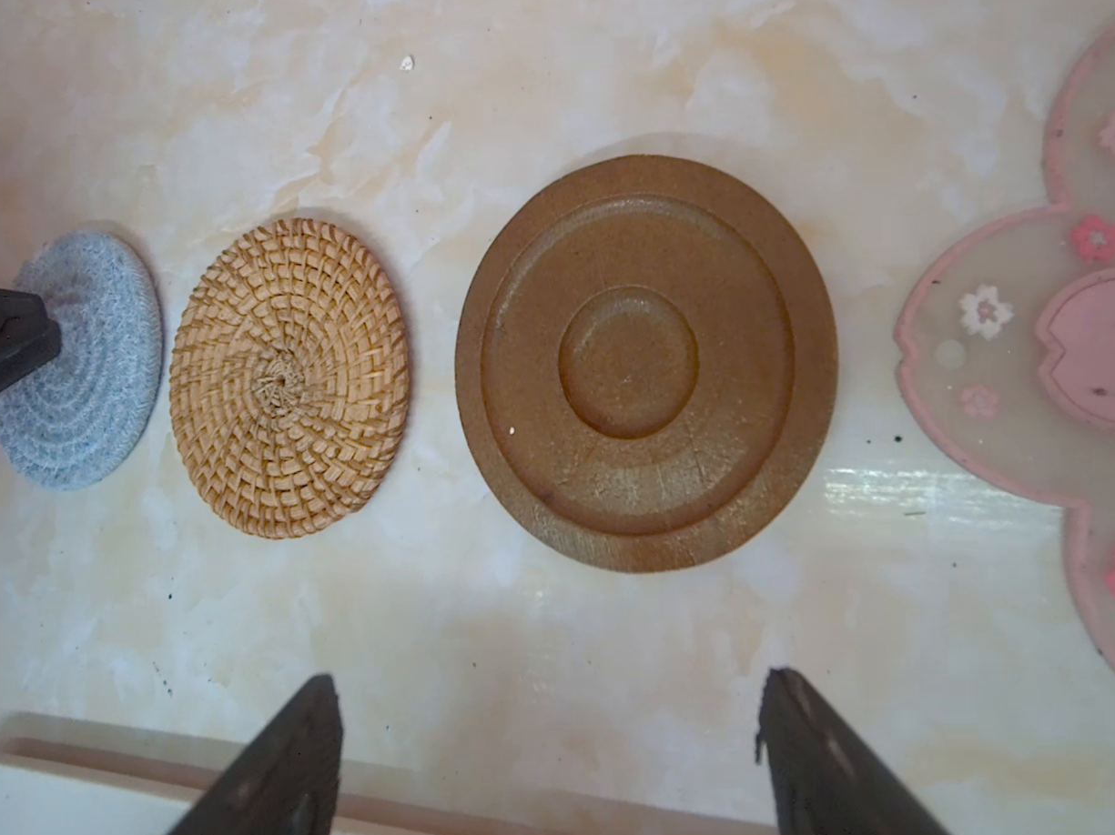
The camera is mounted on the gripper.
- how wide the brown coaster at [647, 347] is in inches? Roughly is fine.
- approximately 4 inches
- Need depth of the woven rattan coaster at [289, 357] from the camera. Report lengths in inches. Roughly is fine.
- approximately 9 inches
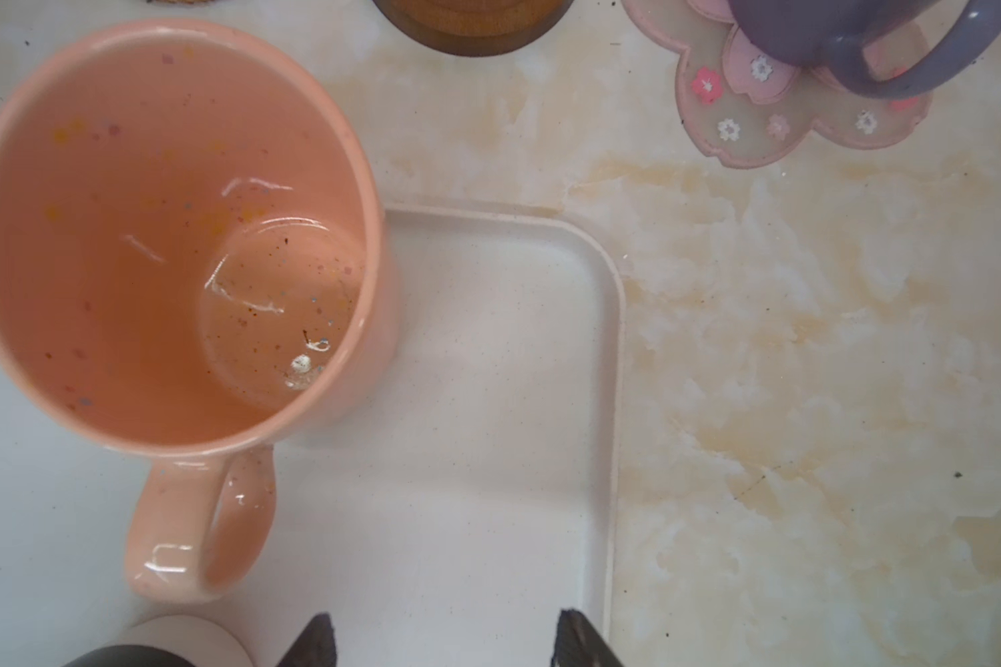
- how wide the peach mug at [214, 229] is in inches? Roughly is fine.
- approximately 3 inches
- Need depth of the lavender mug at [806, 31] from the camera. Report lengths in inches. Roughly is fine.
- approximately 7 inches
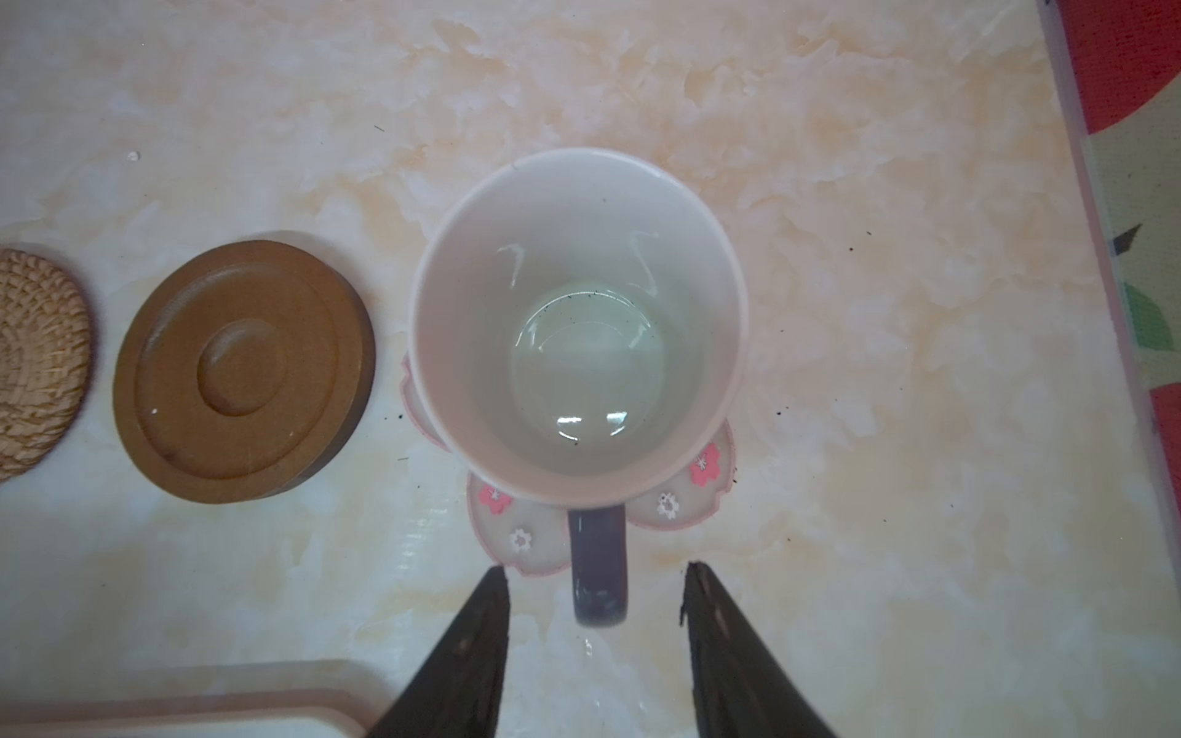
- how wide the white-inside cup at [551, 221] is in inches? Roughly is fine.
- approximately 3 inches
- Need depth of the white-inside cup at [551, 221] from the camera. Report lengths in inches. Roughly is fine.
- approximately 5 inches
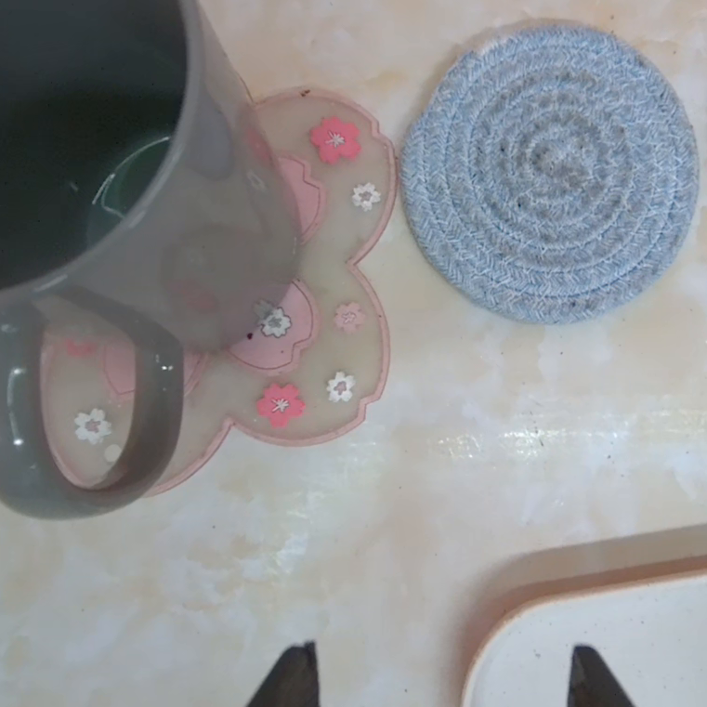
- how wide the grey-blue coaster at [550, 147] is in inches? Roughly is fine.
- approximately 4 inches
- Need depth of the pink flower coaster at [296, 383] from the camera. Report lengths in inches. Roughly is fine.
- approximately 9 inches
